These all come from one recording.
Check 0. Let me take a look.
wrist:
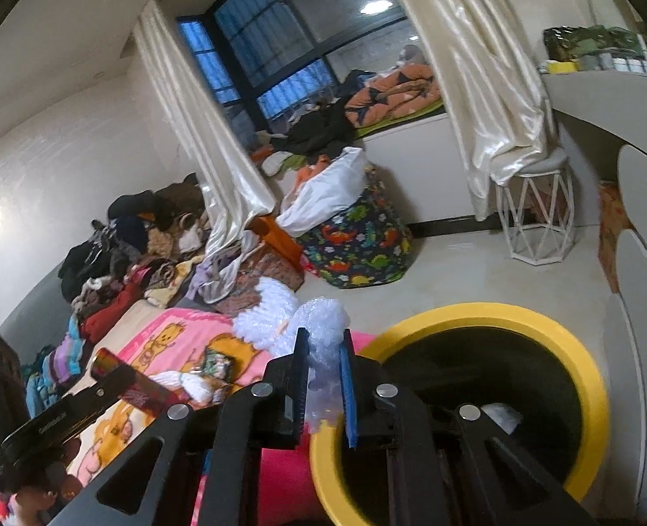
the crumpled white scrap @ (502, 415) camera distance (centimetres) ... 23.9
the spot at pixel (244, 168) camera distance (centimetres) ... 166.4
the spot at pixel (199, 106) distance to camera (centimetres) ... 148.5
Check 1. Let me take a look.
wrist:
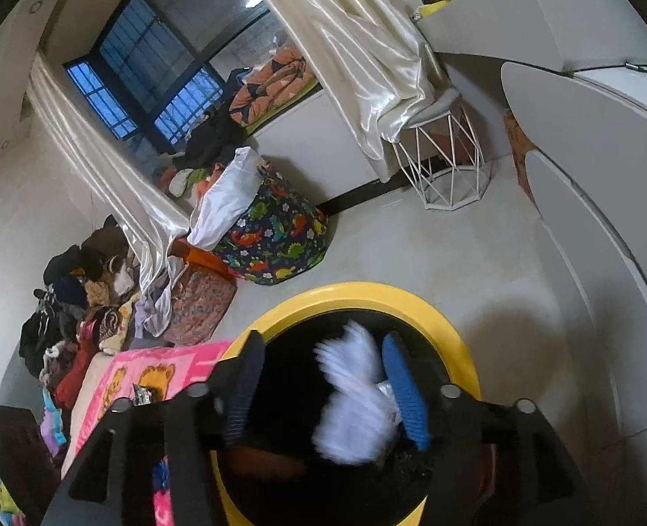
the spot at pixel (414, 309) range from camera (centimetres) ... 21.4
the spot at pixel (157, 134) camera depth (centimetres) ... 205.3
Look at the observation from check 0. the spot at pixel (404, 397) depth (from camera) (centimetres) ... 7.4
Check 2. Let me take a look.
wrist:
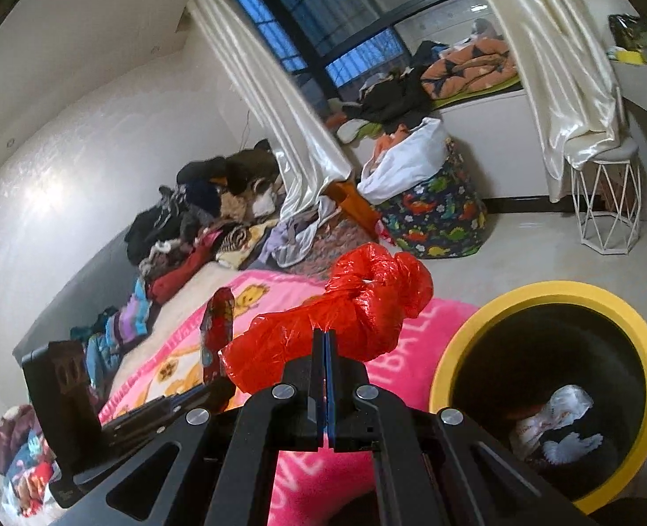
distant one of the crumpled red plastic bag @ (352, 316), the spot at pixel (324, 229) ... spot at pixel (324, 229)
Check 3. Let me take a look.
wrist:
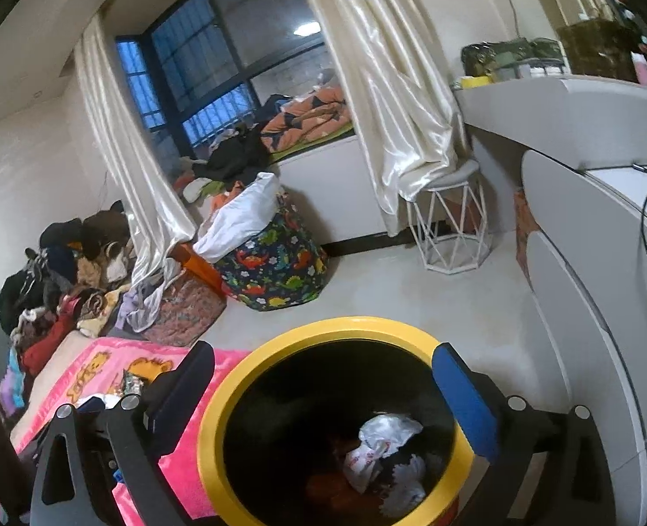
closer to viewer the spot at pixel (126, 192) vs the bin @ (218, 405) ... bin @ (218, 405)
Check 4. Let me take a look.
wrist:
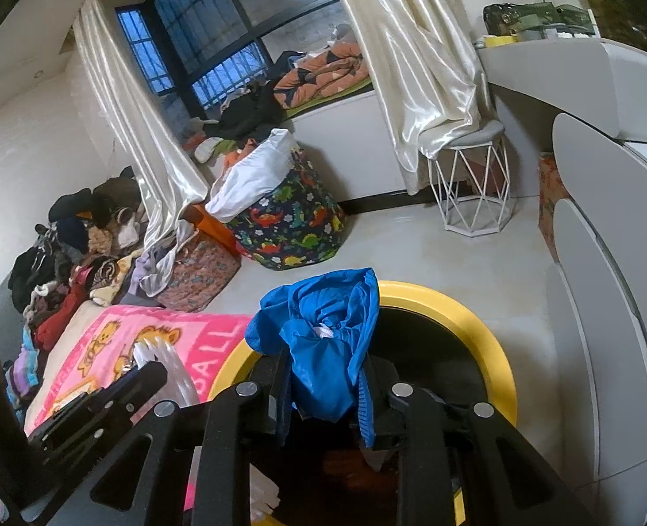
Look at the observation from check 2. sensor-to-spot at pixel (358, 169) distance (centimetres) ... 179.1
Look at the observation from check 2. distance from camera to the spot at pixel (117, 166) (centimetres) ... 184.0
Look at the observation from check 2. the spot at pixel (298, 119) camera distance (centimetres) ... 164.9
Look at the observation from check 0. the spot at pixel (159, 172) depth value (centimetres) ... 228.0
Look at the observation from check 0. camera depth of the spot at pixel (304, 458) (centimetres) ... 23.9
